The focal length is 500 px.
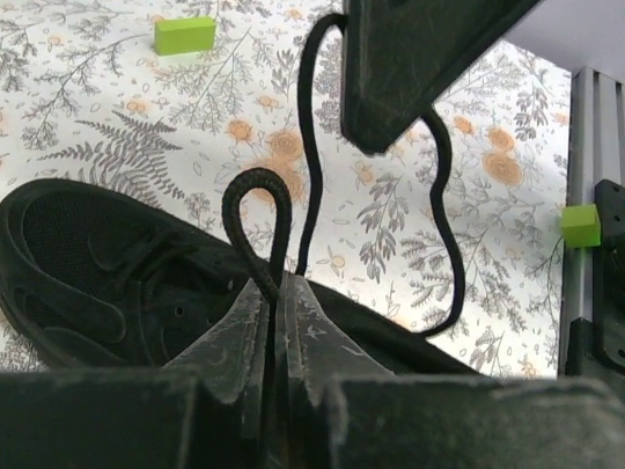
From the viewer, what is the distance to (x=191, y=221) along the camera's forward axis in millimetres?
331

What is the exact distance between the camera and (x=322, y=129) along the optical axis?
42.1cm

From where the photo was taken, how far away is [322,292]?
0.247 m

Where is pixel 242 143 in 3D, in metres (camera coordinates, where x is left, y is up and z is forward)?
(0.055, 0.071, 0.384)

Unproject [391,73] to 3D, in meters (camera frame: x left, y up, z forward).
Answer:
(-0.019, 0.039, 0.121)

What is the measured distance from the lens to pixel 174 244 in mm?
229

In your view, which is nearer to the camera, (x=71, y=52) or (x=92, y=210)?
(x=92, y=210)

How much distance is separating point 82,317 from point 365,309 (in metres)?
0.128

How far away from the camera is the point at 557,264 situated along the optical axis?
0.411 metres

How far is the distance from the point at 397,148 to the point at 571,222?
0.156 metres

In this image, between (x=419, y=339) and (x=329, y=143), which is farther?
(x=329, y=143)

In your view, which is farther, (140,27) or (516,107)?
(516,107)

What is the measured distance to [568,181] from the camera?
490 mm

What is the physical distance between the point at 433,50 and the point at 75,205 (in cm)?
19.0

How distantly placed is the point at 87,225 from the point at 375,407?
0.227 meters

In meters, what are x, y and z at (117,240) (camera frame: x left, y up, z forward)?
(0.091, -0.003, 0.226)

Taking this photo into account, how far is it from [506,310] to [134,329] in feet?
0.879

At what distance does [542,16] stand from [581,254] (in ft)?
1.091

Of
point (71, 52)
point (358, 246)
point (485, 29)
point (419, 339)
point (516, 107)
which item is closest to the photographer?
point (485, 29)

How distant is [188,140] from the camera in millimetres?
369

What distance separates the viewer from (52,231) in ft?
0.746

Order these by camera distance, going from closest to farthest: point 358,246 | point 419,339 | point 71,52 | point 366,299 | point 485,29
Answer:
point 485,29
point 419,339
point 366,299
point 358,246
point 71,52

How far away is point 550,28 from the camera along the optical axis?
60.8 centimetres
